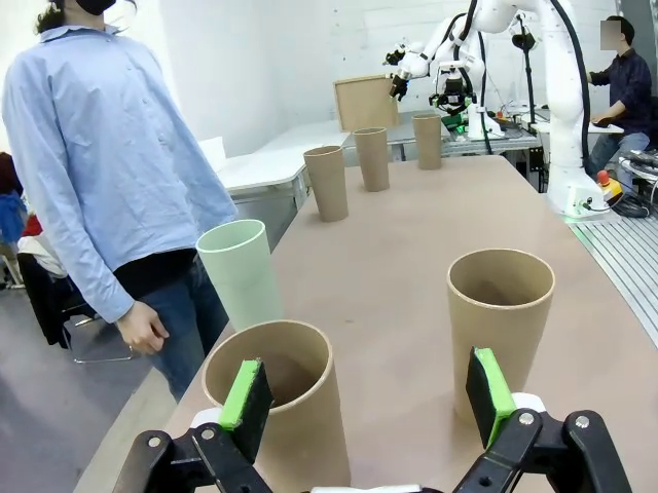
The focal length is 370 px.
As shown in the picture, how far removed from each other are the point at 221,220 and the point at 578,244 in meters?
0.78

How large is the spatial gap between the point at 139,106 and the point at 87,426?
1644 millimetres

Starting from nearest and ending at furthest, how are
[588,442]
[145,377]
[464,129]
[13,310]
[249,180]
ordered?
[588,442] → [249,180] → [145,377] → [464,129] → [13,310]

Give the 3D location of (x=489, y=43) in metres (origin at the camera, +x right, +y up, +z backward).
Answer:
(1.434, 1.892, -2.774)

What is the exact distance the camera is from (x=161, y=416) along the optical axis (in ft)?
4.90

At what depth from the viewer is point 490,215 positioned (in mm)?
721

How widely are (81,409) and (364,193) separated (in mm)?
1825

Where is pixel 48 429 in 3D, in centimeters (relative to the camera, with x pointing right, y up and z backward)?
(-149.9, -93.8, -141.4)

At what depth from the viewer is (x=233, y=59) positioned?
263.8cm

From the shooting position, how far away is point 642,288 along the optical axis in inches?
23.65

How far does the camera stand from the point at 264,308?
46.2cm

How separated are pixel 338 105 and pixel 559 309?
228.7 centimetres

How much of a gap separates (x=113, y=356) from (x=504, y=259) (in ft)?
7.55

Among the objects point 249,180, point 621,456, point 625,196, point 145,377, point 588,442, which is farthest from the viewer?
point 145,377

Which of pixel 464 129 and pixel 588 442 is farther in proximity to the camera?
pixel 464 129

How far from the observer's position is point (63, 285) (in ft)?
6.23

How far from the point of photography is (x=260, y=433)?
11.4 centimetres

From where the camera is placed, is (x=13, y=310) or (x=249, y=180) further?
(x=13, y=310)

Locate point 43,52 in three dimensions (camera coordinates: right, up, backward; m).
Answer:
(-0.548, 0.384, -0.482)

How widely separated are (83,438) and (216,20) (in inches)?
112.51

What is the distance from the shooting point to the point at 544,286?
0.26m

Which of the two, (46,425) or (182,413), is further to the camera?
(46,425)

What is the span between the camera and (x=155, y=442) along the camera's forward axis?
84mm
